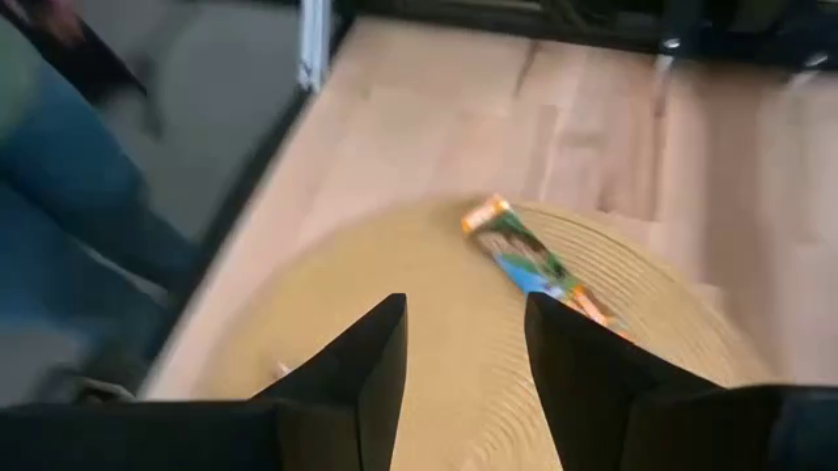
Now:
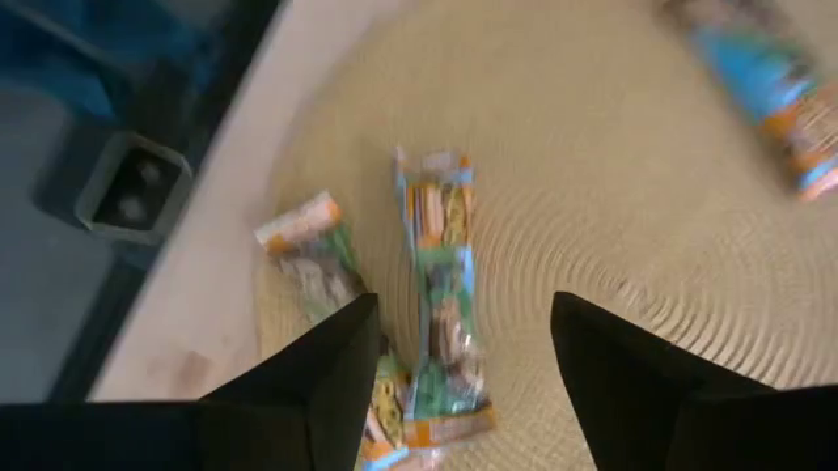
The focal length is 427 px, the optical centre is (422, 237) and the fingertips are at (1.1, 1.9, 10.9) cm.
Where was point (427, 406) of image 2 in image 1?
out of view
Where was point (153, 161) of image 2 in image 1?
[96, 394]
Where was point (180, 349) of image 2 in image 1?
out of view
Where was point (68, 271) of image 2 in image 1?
out of view
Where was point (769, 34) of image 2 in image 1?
[532, 254]
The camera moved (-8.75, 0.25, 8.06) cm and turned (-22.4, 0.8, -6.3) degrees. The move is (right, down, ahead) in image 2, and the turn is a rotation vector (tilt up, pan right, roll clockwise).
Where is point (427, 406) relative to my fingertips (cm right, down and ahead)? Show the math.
Same point in image 1: out of view, so can't triangulate
Depth by eye: about 18.5 cm
Right of the camera = (x - centre x) * depth / focal length = (427 - 422) * 18.5 / 427 = 0.2 cm
Down from the camera = (y - centre y) * depth / focal length = (406 - 237) * 18.5 / 427 = 7.3 cm
From the fingertips = (right, down, depth) - fingertips = (0.2, 7.3, 18.5) - (1.1, 1.9, 10.9) = (-0.9, 5.4, 7.6) cm
Would the fingertips close on that exact spot? no
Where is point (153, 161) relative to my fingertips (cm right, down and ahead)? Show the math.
Same point in image 1: (96, 394)
Lens distortion: small
Corrected for the turn = (96, 394) rotated by (22.4, -0.8, 6.3) degrees = (96, 186)
Parallax in x = 96 - 153 = -57 px
Pixels from centre = 96 - 422 = -326 px
Depth = (focal length * move right - pixels from centre * move ahead) / parallax = (427 * (-8.75) - (-326) * 8.06) / (-57) = (-3736.25 - (-2627.56)) / (-57) = -1108.69 / (-57) = 19.5 cm
Right of the camera = (x - centre x) * depth / focal length = (153 - 422) * 19.5 / 427 = -12.3 cm
Down from the camera = (y - centre y) * depth / focal length = (161 - 237) * 19.5 / 427 = -3.5 cm
From the fingertips = (right, down, depth) - fingertips = (-12.3, -3.5, 19.5) - (1.1, 1.9, 10.9) = (-13.4, -5.4, 8.6) cm
Would the fingertips close on that exact spot? no
